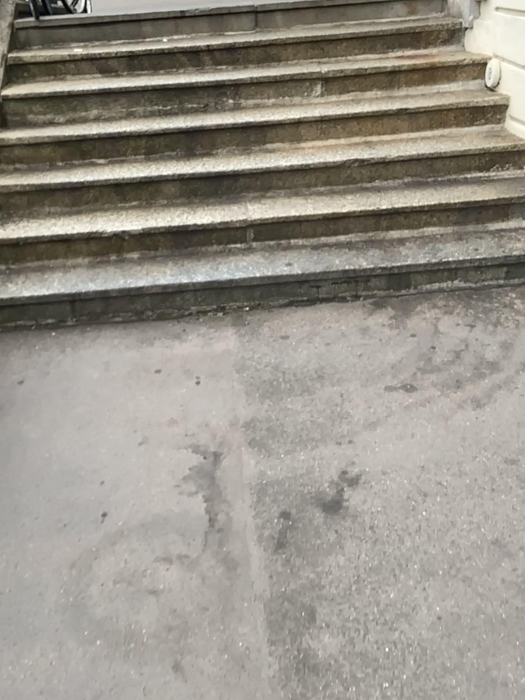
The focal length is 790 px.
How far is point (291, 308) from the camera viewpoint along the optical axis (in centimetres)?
363

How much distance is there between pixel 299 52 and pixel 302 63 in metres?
0.16

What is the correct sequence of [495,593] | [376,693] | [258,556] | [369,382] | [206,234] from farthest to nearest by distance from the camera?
1. [206,234]
2. [369,382]
3. [258,556]
4. [495,593]
5. [376,693]

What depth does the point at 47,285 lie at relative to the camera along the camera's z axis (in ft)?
12.1

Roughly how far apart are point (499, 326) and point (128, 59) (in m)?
2.87

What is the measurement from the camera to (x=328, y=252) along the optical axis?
3753 millimetres

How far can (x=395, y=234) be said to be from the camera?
12.5 feet

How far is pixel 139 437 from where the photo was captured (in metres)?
2.73

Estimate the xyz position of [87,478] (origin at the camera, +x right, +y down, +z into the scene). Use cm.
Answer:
(-55, 40, 253)

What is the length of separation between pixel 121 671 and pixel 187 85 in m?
3.54

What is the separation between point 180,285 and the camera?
3.76 metres

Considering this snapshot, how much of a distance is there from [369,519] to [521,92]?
8.98 ft

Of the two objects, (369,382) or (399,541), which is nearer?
(399,541)

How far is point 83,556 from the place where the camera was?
2212 mm

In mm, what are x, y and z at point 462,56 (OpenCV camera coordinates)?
(1167, -1715, 4543)

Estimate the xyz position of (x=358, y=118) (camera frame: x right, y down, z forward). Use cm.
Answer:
(53, -128, 433)

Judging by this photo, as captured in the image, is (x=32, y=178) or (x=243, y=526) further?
(x=32, y=178)

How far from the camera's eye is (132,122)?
4374 mm

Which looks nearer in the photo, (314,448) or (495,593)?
(495,593)

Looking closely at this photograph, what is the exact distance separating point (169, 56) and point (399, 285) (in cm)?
219

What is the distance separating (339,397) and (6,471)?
1175mm

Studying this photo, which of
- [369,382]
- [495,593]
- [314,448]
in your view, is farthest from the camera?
[369,382]

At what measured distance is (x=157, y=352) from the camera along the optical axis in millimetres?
3314
